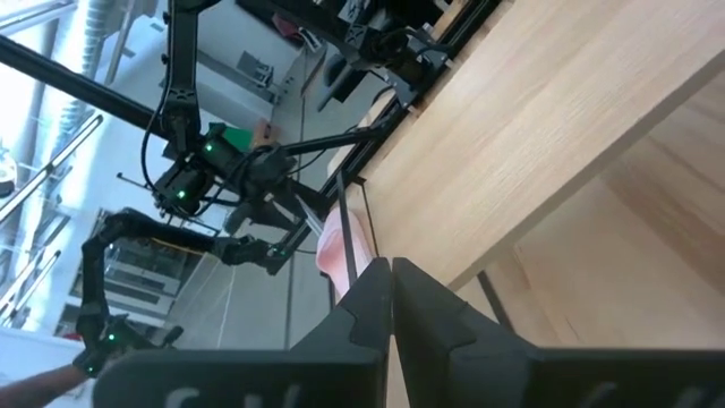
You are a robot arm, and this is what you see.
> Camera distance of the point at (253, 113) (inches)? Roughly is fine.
200
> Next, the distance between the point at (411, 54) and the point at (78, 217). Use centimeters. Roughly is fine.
539
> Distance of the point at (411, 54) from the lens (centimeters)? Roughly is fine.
71
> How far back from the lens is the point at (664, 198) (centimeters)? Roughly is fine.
30
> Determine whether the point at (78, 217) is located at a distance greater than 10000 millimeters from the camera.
No.
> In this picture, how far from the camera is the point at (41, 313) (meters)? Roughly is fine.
4.30
